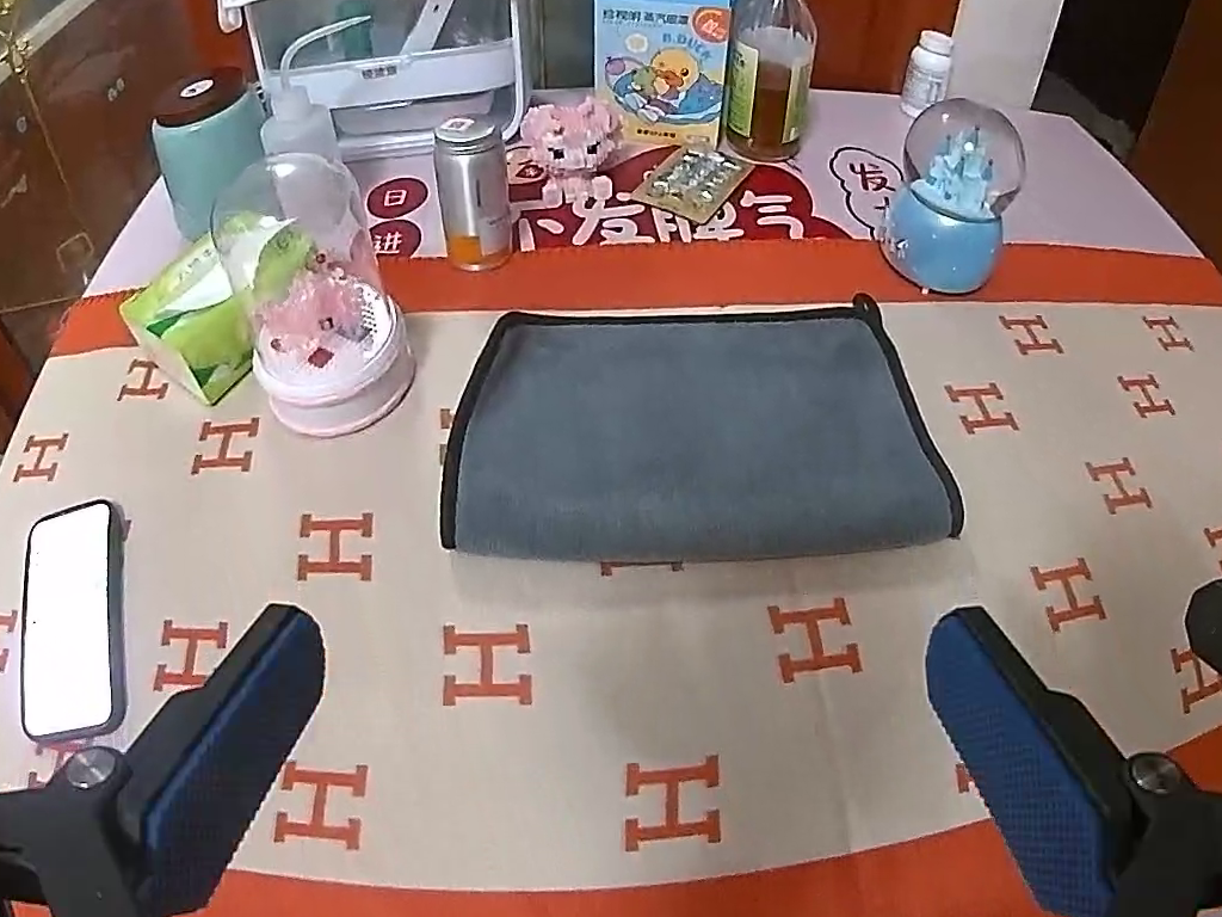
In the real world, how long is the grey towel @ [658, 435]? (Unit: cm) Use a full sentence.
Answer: At full length, the grey towel @ [658, 435] measures close to 29.6 cm.
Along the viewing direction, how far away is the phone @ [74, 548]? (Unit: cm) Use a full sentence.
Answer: From the viewpoint of this photo, the phone @ [74, 548] is 37.4 cm away.
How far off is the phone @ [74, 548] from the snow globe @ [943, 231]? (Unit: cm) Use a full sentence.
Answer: Taking depth into account, the snow globe @ [943, 231] and the phone @ [74, 548] are 65.5 cm apart.
